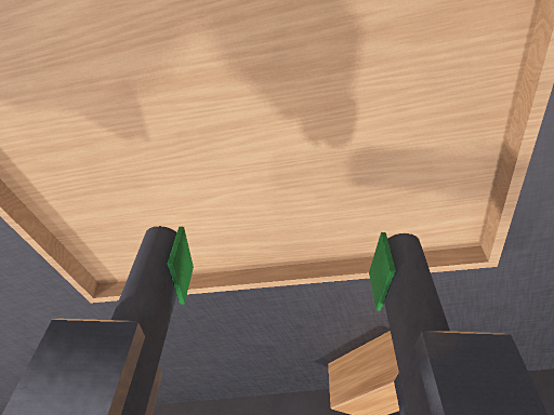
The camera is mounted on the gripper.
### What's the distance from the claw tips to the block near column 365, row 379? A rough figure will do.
8 in

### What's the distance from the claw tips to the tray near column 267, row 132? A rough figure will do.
2 in

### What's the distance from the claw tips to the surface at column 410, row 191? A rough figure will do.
3 in

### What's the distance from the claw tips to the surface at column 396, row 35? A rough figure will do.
4 in

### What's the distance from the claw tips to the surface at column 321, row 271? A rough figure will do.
4 in

